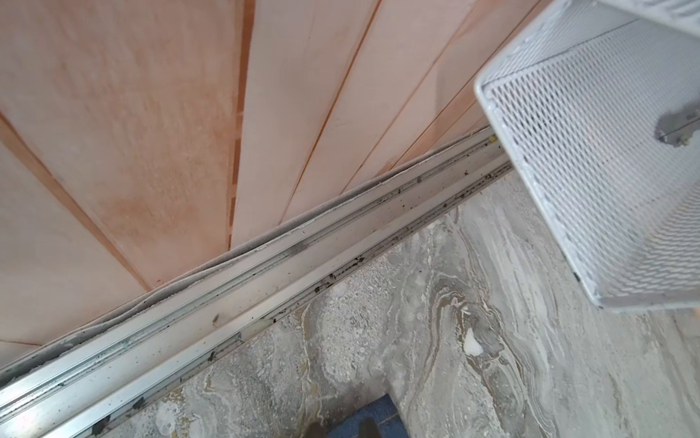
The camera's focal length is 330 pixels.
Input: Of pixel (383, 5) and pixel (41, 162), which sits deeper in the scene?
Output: Pixel (383, 5)
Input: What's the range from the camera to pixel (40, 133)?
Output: Roughly 9.1 centimetres
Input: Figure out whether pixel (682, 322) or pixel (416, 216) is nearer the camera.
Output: Pixel (416, 216)
